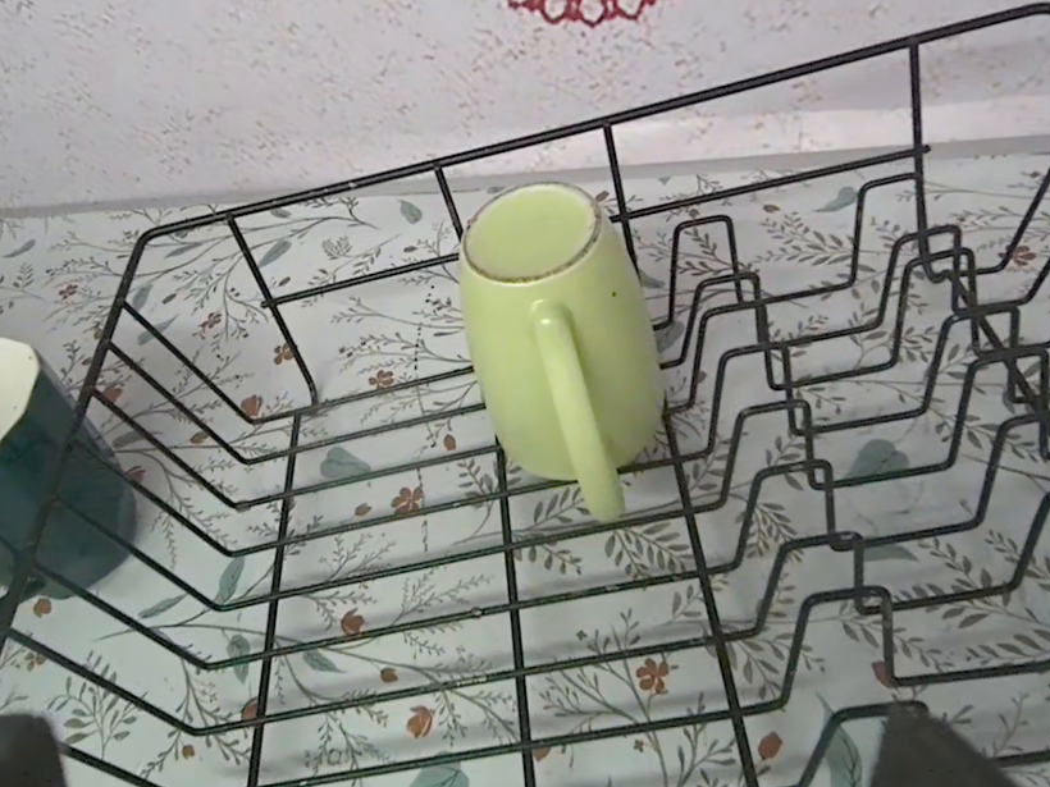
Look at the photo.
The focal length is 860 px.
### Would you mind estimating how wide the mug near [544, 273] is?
Best guess: 7.4 cm.

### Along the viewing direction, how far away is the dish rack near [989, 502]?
The camera is 35.5 cm from the dish rack near [989, 502].

